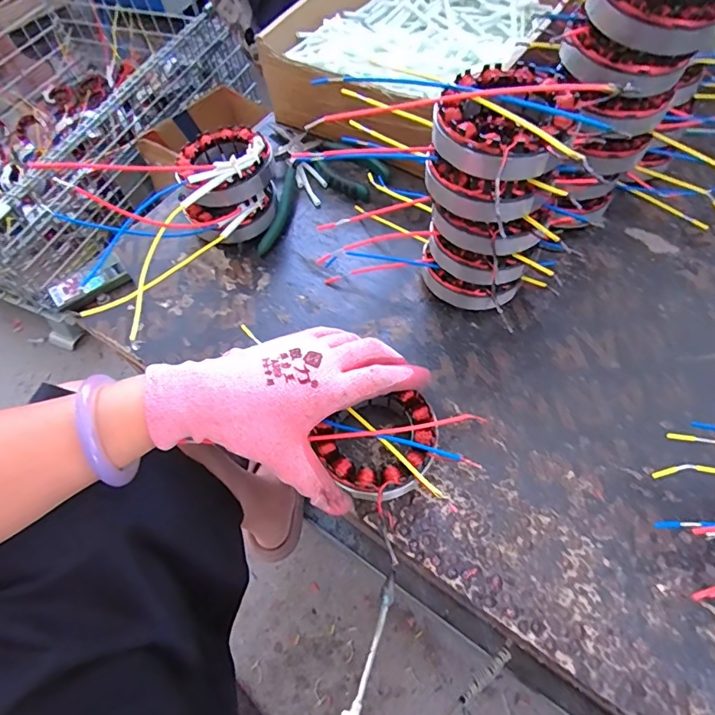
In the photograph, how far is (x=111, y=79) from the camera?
4.025 ft

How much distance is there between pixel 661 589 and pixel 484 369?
7.15 inches

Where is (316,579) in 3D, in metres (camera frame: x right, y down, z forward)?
(-0.070, 0.381, 0.825)

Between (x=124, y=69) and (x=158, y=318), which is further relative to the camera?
(x=124, y=69)

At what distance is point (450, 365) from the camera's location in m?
0.39

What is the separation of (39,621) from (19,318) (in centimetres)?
107.8

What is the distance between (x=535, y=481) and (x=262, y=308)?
260 millimetres

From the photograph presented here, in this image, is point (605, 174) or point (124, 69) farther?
point (124, 69)

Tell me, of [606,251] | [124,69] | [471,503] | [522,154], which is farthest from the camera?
[124,69]

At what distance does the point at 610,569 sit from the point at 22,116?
1.60 m

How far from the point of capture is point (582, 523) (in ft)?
1.06

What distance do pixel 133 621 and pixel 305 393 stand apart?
225 millimetres

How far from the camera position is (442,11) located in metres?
0.59

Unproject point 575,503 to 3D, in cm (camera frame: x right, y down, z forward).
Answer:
(14.9, 10.0, 33.0)

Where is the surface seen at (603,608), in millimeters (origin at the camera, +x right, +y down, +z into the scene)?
(151, 154, 295)

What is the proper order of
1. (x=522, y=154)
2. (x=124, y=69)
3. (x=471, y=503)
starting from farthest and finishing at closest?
(x=124, y=69), (x=471, y=503), (x=522, y=154)

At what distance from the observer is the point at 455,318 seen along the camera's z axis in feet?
1.35

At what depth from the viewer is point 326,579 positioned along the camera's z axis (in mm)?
823

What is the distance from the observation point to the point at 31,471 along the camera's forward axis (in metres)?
0.27

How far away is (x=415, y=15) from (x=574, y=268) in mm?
392

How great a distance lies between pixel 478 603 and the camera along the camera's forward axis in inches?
11.88

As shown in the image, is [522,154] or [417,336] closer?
[522,154]

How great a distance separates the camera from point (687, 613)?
29.3 centimetres
